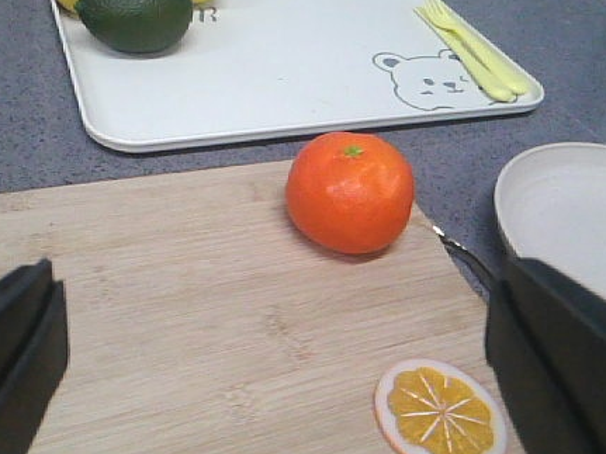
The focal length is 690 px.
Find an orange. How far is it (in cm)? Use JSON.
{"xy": [350, 183], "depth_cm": 35.4}
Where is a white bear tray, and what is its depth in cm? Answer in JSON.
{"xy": [297, 52], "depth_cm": 58.7}
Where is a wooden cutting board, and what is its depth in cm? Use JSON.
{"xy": [235, 345], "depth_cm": 32.2}
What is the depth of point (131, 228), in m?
0.372
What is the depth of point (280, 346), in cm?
32.5
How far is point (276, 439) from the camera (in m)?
0.288
